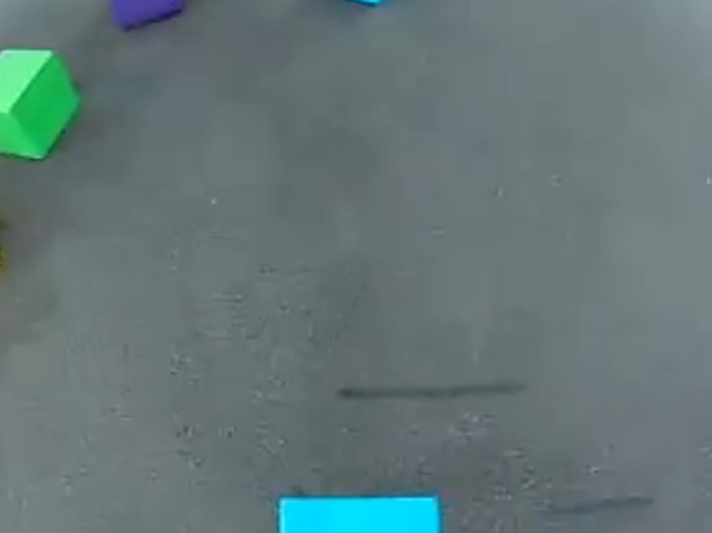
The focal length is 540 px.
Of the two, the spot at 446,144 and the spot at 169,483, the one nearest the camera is the spot at 169,483.
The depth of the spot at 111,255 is 6.2 inches.
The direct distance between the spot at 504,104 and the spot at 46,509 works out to 8.0 inches.
